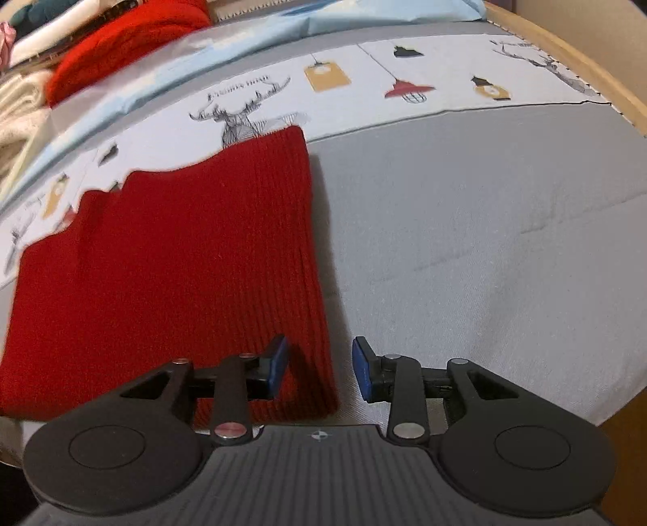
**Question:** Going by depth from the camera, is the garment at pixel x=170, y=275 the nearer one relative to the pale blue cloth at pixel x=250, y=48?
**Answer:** Yep.

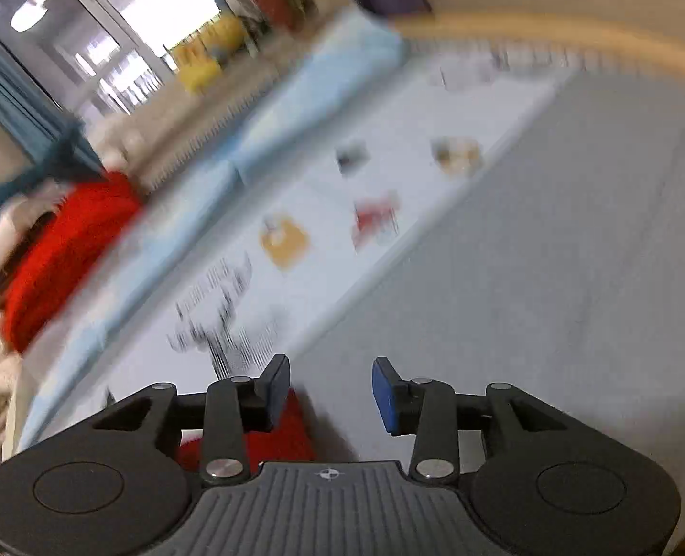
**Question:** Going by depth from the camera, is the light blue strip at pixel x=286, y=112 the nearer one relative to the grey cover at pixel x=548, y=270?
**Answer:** Nope.

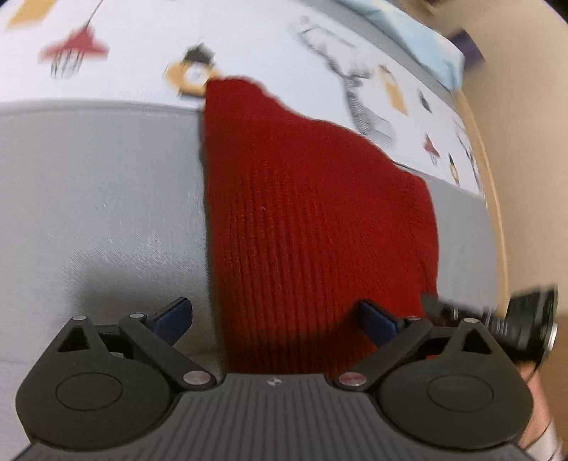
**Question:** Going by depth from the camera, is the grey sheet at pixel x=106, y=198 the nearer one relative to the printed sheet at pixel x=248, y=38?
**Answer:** Yep.

